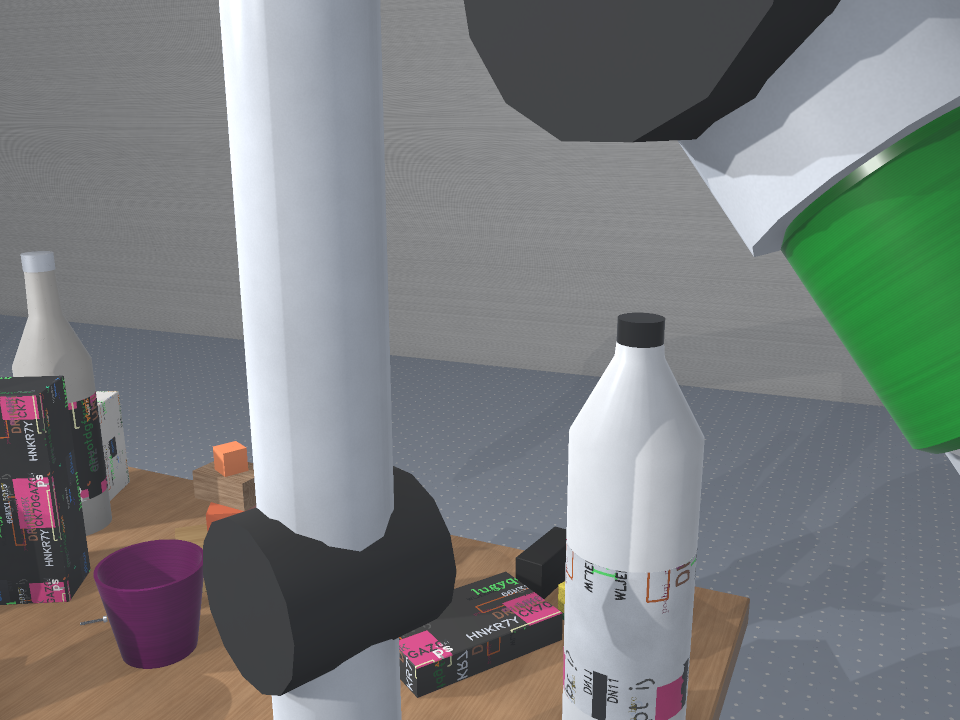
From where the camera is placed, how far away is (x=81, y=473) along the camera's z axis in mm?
935

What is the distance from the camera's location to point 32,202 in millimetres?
4817

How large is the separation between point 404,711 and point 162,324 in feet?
14.339

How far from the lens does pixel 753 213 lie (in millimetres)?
207

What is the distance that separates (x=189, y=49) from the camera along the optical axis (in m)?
4.211

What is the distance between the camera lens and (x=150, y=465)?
2926mm

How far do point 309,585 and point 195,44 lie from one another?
14.044 ft

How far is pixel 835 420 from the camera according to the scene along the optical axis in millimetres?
3317

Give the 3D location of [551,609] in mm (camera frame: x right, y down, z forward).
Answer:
(61, 213, 757)

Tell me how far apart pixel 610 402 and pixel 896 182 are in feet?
1.236

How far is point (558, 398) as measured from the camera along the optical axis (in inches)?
141.15

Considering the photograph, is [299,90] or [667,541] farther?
[667,541]

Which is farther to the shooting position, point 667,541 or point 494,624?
point 494,624

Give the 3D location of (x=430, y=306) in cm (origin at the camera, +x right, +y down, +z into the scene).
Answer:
(-22.9, -24.7, 409.0)

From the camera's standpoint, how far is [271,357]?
0.422m

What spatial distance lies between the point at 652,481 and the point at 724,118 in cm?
37.1
